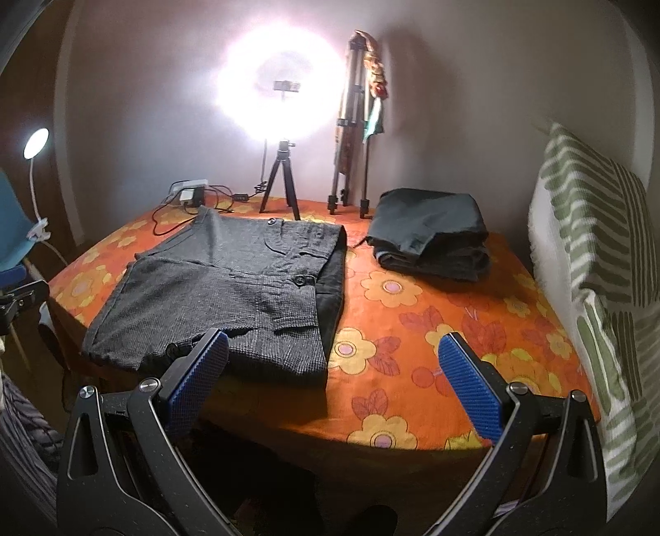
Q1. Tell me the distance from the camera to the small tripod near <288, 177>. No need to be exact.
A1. It's about 607 millimetres away.

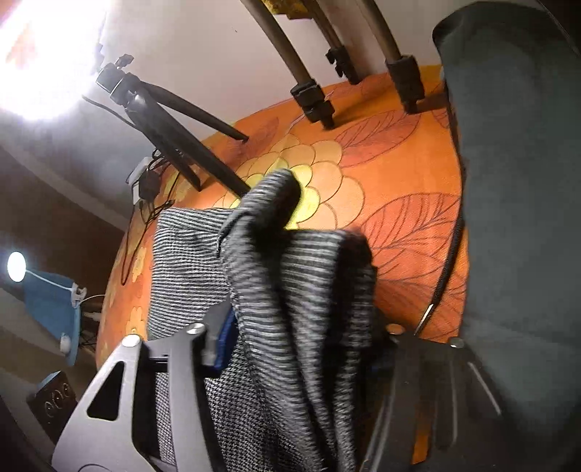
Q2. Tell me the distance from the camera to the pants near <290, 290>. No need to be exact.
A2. It's about 79 millimetres away.

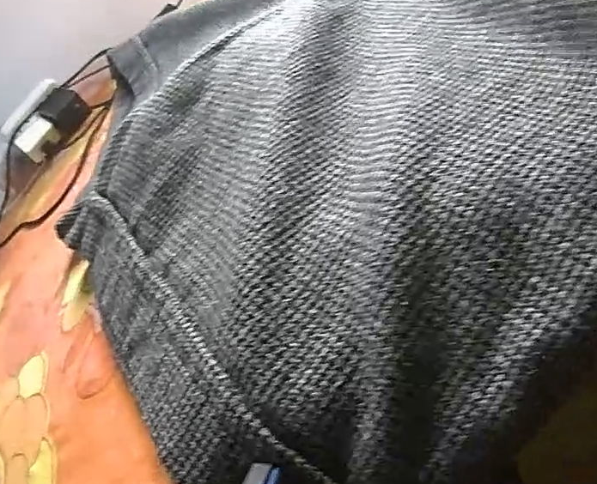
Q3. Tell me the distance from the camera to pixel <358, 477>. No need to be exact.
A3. It's about 103 millimetres away.

